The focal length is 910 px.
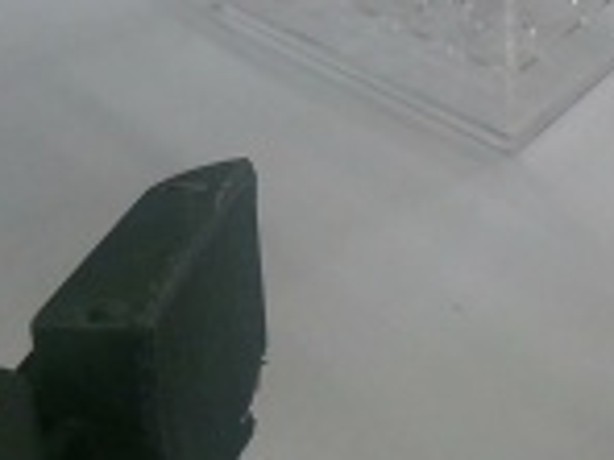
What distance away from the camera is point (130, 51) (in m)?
0.363

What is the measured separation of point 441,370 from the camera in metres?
0.236

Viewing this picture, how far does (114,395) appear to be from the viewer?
7.3 centimetres

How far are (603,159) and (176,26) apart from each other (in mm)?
180

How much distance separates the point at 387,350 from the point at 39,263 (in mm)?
112

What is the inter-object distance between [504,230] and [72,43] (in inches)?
7.70

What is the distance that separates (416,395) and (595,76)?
5.61 inches

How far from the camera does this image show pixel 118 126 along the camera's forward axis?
330 millimetres

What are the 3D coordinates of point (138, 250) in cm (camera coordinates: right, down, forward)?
(-1.4, 0.2, 8.3)

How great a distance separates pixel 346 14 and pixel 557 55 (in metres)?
0.076

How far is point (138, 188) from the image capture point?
0.305 m

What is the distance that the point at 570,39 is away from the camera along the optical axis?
0.305 m

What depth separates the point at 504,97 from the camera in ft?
0.915

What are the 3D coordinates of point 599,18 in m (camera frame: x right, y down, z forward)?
(0.106, -0.077, 0.314)

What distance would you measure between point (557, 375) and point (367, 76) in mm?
146

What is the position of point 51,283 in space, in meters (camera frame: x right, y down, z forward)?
(-0.073, 0.016, 0.280)

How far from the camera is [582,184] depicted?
0.275 metres

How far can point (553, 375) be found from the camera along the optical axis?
9.00 inches
